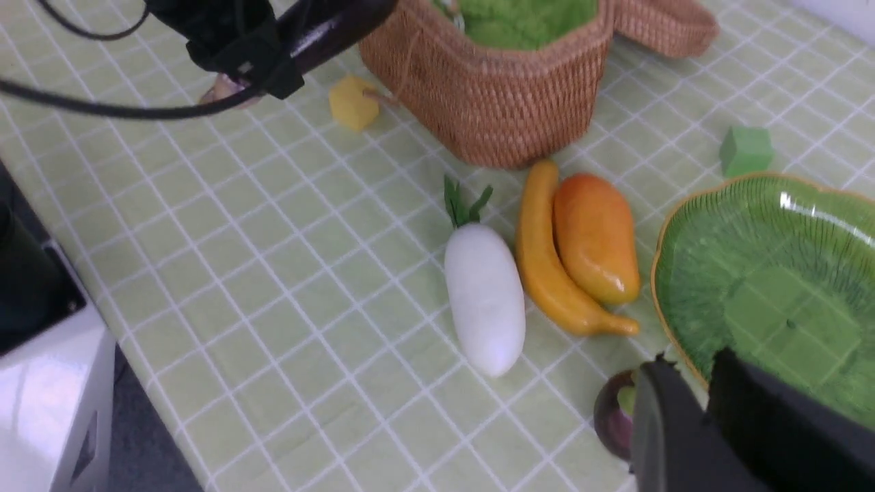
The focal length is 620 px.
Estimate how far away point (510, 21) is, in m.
0.608
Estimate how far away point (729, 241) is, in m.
0.560
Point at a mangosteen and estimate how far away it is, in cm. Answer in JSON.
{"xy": [611, 416], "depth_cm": 43.2}
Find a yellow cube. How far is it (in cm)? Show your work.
Position in the image: (351, 103)
Endpoints: (337, 83), (372, 122)
Size in the image = √((372 - 337)² + (122 - 83)²) = 52 px
Physical size ≈ 5.1 cm
Distance from the camera = focal length · physical size / size in the image = 620 · 5.1 / 52 = 60.8 cm
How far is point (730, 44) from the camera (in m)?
0.738
